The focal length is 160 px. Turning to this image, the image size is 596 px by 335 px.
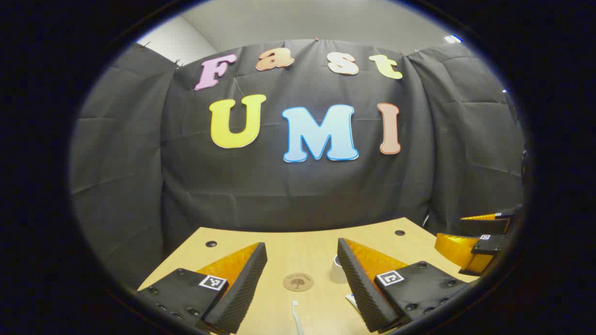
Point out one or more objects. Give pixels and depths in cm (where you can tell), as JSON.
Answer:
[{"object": "table", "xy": [279, 246], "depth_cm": 54.8}, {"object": "toothbrush", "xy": [296, 319]}, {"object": "coaster", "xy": [298, 282], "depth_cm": 34.0}]

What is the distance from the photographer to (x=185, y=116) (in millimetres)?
783

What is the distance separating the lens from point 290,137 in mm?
836

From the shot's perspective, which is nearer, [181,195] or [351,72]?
[181,195]

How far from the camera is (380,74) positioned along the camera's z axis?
862mm

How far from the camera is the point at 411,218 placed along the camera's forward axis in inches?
31.61

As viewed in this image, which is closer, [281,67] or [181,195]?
[181,195]

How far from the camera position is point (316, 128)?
842 millimetres

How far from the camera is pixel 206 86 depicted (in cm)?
81.7

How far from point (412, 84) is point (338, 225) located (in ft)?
4.629

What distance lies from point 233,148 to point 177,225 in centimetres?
71.9

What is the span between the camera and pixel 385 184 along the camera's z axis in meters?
0.826

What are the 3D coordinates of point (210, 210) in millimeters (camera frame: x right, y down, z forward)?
(-529, 291, 780)

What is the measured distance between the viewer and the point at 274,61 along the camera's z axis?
86.2cm

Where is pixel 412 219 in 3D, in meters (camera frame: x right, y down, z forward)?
(0.817, 0.416, 0.802)

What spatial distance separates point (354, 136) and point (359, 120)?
12.7 centimetres

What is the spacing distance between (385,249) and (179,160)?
122.5 cm
